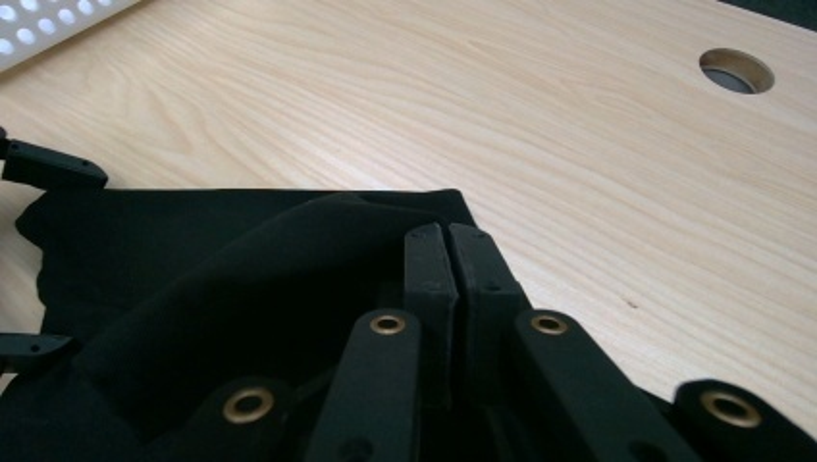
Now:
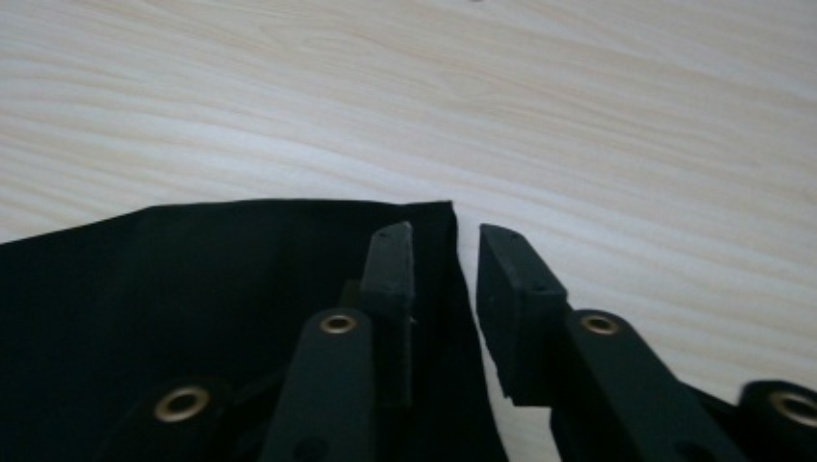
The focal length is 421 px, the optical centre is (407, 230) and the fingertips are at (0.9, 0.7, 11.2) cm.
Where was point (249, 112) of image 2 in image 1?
[554, 140]
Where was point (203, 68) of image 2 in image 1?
[517, 100]
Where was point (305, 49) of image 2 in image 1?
[597, 103]
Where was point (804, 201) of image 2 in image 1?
out of view
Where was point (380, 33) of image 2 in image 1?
[658, 103]
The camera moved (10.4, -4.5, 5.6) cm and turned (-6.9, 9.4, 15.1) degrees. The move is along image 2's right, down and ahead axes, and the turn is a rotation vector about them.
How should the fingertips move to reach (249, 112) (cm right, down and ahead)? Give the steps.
Same point in image 1: (554, 140)
Lens distortion: small
With the camera's turn undone = (554, 140) rotated by (6.9, -9.4, -15.1) degrees = (450, 64)
Disparity in x = 450 - 249 = 201 px
Pixels from centre = 450 - 407 = 43 px
Depth = (focal length * move right - pixels from centre * move ahead) / disparity = (421 * 10.4 - 43 * 5.6) / 201 = (4378.4 - 240.8) / 201 = 4137.6 / 201 = 20.6 cm
Right of the camera = (x - centre x) * depth / focal length = (249 - 407) * 20.6 / 421 = -7.7 cm
Down from the camera = (y - centre y) * depth / focal length = (112 - 230) * 20.6 / 421 = -5.8 cm
From the fingertips = (right, down, depth) - fingertips = (-7.7, -5.8, 20.6) - (0.9, 0.7, 11.2) = (-8.6, -6.5, 9.4) cm
If I closed now, would that point be between the fingertips? no
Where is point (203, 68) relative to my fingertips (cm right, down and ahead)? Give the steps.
Same point in image 1: (517, 100)
Lens distortion: small
With the camera's turn undone = (517, 100) rotated by (6.9, -9.4, -15.1) degrees = (405, 30)
Disparity in x = 405 - 203 = 202 px
Pixels from centre = 405 - 407 = -2 px
Depth = (focal length * move right - pixels from centre * move ahead) / disparity = (421 * 10.4 - (-2) * 5.6) / 202 = (4378.4 - (-11.2)) / 202 = 4389.6 / 202 = 21.7 cm
Right of the camera: about -10.7 cm
Down from the camera: about -8.5 cm
From the fingertips = (right, down, depth) - fingertips = (-10.7, -8.5, 21.7) - (0.9, 0.7, 11.2) = (-11.6, -9.2, 10.5) cm
If I closed now, would that point be between the fingertips? no
